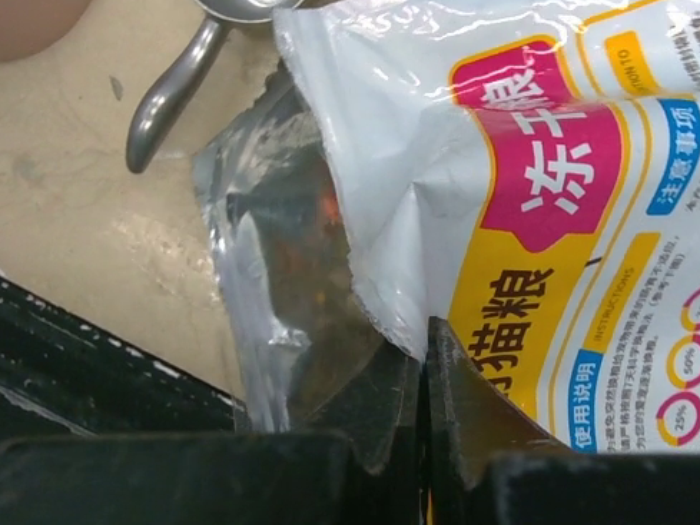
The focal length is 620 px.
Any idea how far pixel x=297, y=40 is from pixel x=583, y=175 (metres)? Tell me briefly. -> ~0.076 m
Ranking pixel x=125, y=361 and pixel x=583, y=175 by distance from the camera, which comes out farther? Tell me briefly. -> pixel x=125, y=361
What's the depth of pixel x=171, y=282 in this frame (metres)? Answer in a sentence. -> It's roughly 0.401 m from the lens.
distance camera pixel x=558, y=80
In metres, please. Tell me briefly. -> Roughly 0.156 m from the viewpoint.
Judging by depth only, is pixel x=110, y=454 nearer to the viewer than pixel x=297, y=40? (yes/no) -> Yes
